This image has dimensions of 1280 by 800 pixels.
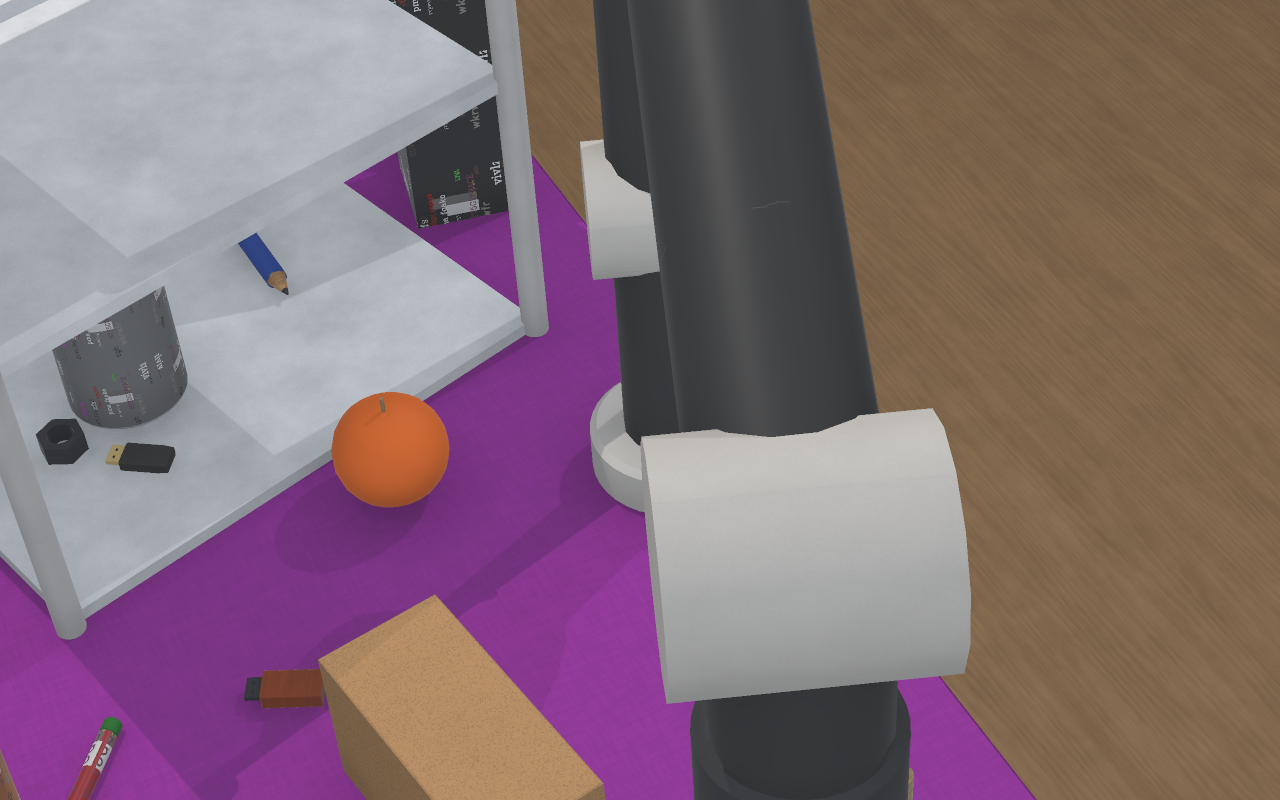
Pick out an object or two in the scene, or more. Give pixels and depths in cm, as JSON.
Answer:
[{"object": "nut", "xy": [59, 434], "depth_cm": 134.4}]

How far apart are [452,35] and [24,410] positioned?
0.35 metres

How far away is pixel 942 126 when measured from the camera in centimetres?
287.0

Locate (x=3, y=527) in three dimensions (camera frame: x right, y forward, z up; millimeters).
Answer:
(-374, 1298, -75)

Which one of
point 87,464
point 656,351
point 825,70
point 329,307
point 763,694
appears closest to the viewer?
point 763,694

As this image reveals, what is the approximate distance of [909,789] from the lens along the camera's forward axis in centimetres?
69.4

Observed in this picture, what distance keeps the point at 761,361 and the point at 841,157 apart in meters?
2.26

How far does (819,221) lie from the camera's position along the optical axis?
63.1cm

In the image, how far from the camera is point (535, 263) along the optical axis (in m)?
1.37

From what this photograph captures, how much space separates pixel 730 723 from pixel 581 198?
2202 mm

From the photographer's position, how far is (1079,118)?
2868 millimetres

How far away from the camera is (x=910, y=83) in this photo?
2940 mm

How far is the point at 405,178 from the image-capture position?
150.9 cm

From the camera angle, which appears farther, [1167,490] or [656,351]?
[1167,490]

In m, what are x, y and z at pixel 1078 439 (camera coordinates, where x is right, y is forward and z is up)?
(0.487, 2.452, -0.044)

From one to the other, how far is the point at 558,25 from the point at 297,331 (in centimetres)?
173.5

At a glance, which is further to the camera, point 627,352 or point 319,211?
point 319,211

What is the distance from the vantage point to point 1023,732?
2.17 m
